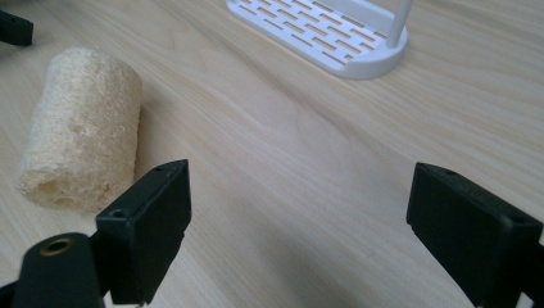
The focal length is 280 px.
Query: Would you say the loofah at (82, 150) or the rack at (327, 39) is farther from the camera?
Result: Looks like the rack.
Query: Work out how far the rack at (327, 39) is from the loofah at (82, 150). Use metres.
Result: roughly 0.182 m
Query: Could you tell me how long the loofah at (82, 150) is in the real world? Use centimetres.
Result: Approximately 8.8 cm.
